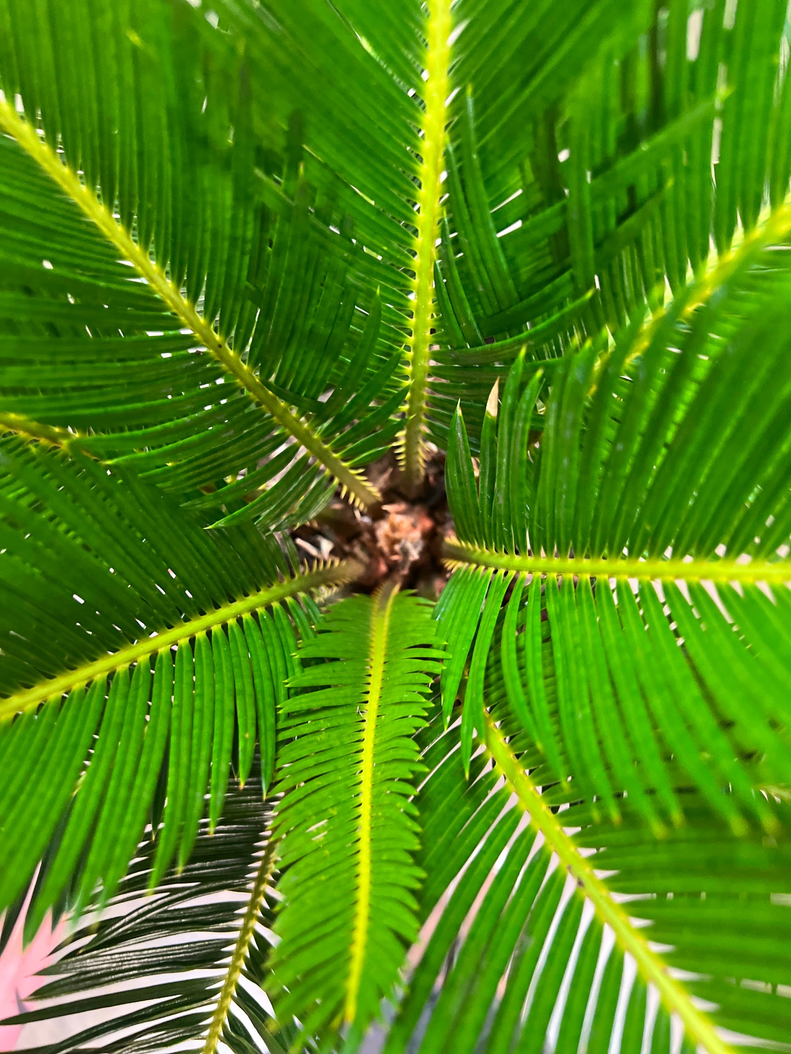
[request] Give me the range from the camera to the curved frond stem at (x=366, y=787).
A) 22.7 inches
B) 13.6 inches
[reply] B) 13.6 inches
